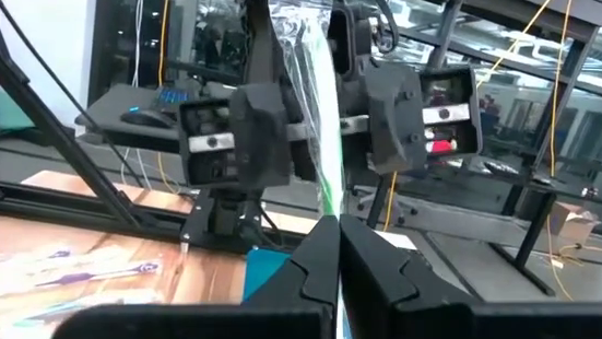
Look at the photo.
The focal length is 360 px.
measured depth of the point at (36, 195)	0.56 metres.
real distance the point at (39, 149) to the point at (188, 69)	1.41 metres.
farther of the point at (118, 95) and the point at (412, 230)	The point at (412, 230).
